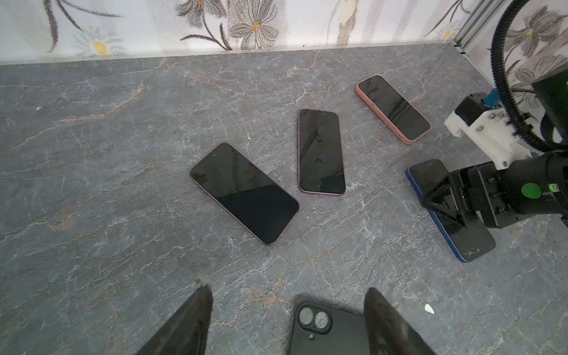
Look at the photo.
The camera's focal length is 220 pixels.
Question: Looking at this photo, what's the depth of the surface at column 32, row 253?
A. 24 cm
B. 42 cm
Answer: A.

Question: Looking at this photo, what's the depth of the surface at column 117, row 200?
A. 19 cm
B. 27 cm
Answer: B.

Question: Looking at this photo, what's the depth of the surface at column 174, row 11?
A. 8 cm
B. 38 cm
C. 17 cm
D. 83 cm
Answer: B.

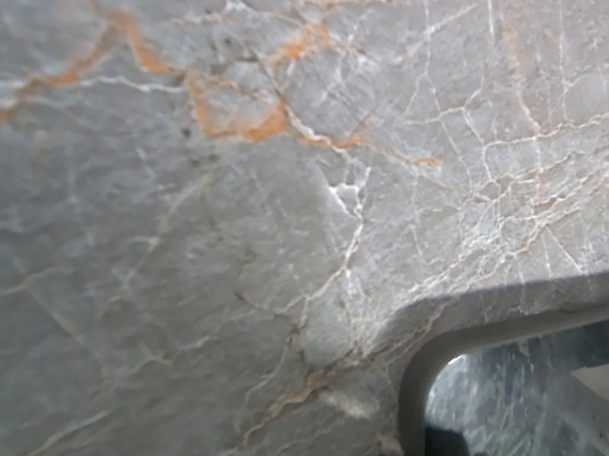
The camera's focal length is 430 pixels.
Question: Looking at this photo, what's the depth of the surface at column 366, row 14?
A. 5 cm
B. 15 cm
C. 9 cm
Answer: C.

Question: Looking at this photo, what's the depth of the surface at column 374, row 139?
A. 3 cm
B. 6 cm
C. 4 cm
D. 9 cm
Answer: D.

Question: Looking at this photo, what's the depth of the surface at column 54, row 265?
A. 19 cm
B. 8 cm
C. 12 cm
Answer: B.

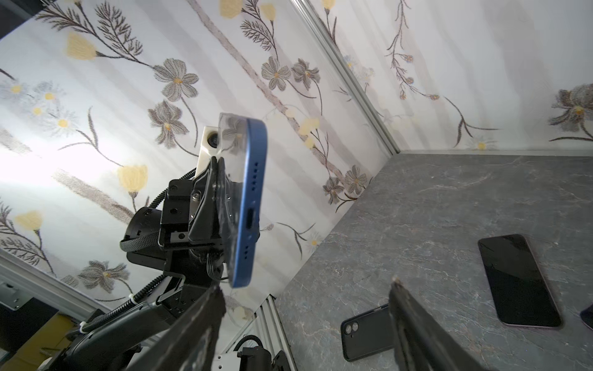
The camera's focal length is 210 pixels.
Question: Looking at this photo, what's the depth of the surface at column 344, row 279?
A. 59 cm
B. 93 cm
Answer: A.

Question: Looking at this photo, what's the depth of the surface at column 325, row 28?
A. 71 cm
B. 43 cm
Answer: A.

Question: Looking at this photo, what's the depth of the surface at column 441, row 236?
A. 191 cm
B. 97 cm
C. 25 cm
D. 49 cm
Answer: D.

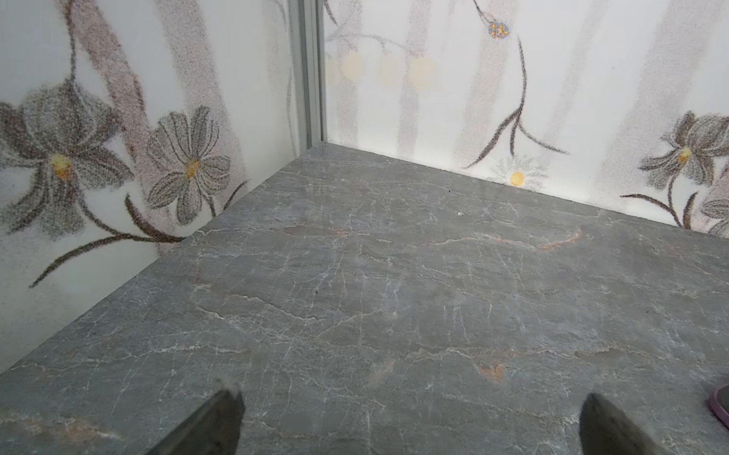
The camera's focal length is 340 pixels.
Question: Looking at this photo, what's the depth of the surface at column 370, row 284?
A. 20 cm
B. 29 cm
Answer: B.

Question: Looking at this photo, what's the depth of the surface at column 317, row 356?
A. 24 cm
B. 115 cm
C. 52 cm
Answer: A.

Question: Looking at this photo, what's the depth of the surface at column 73, row 168?
A. 28 cm
B. 57 cm
Answer: A.

